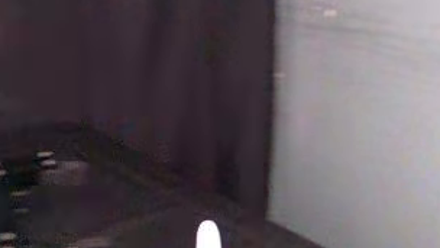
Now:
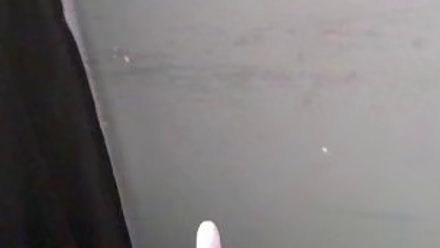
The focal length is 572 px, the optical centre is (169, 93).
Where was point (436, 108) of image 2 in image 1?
out of view
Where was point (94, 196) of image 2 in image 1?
[249, 146]
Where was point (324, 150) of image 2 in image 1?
out of view
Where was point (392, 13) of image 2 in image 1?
out of view
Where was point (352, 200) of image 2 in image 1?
out of view
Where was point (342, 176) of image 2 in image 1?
out of view
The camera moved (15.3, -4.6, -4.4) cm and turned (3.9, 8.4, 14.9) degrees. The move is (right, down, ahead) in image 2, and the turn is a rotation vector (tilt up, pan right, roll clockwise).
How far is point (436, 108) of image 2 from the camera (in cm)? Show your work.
In image 1: out of view, so can't triangulate
Estimated depth ≈ 66.1 cm
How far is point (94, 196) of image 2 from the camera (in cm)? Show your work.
In image 1: (249, 146)
Lens distortion: small
Without the rotation = (249, 146) rotated by (-3.9, -8.4, -14.9) degrees = (182, 173)
Shift in x = 182 − 94 = 88 px
Pixels from centre = 182 − 169 = 13 px
Depth = (focal length × move right − pixels from centre × move ahead) / shift = (572 × 15.3 − 13 × (-4.4)) / 88 = (8751.6 − (-57.2)) / 88 = 8808.8 / 88 = 100.1 cm
